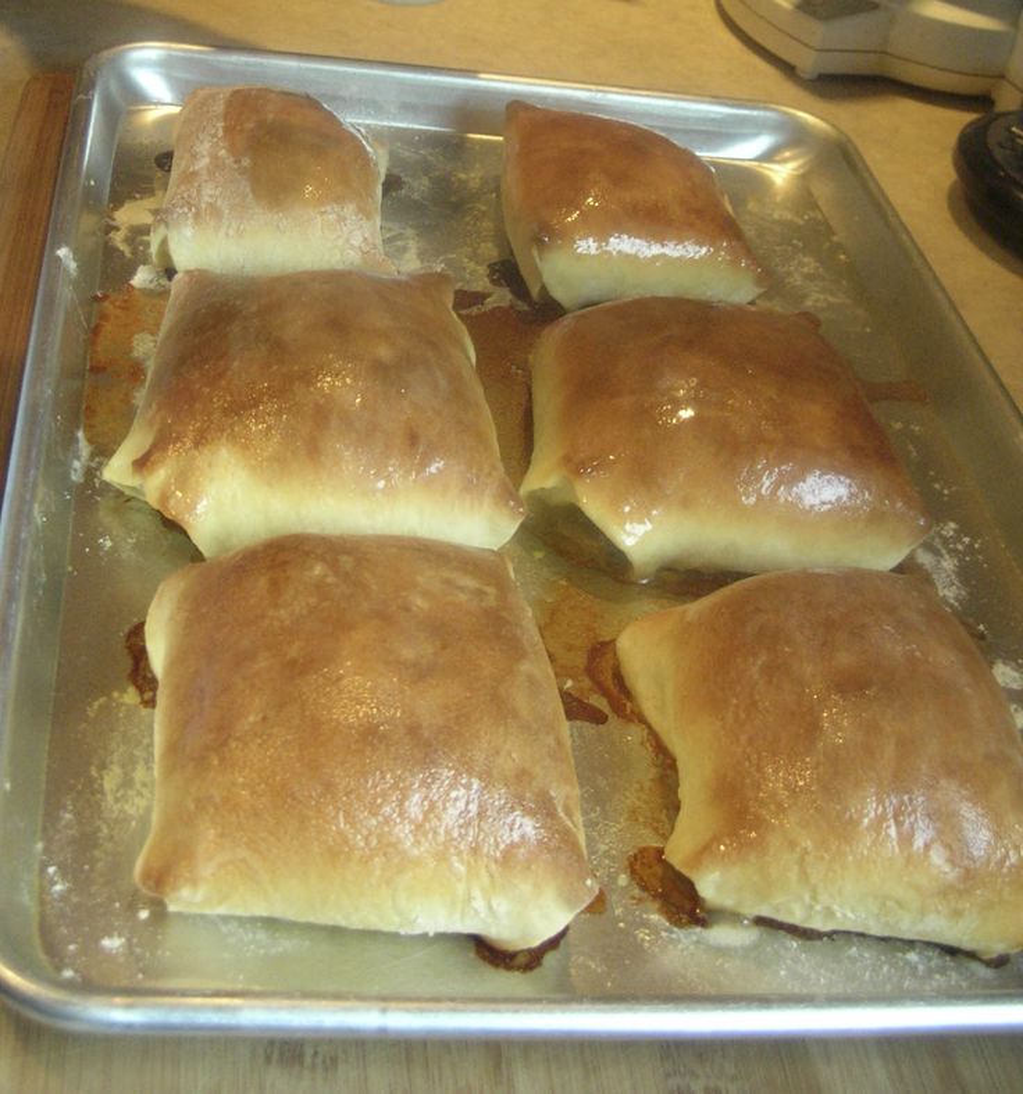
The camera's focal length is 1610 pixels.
Query: distance camera the baked bread roll at 362,744
[A] 906 mm
[B] 438 mm
Result: B
Query: Depth reading at the surface at 110,925?
[A] 436 mm
[B] 209 mm
Result: A
Query: distance from camera to the surface at 414,477?
[A] 311 mm
[B] 846 mm
[C] 513 mm
Result: C
Query: What's the range from the camera to the surface at 976,813?
[A] 459 mm
[B] 746 mm
[C] 1212 mm
Result: A
Query: is the camera less than 700 mm away from the surface at 3,642
[A] Yes
[B] No
Result: A
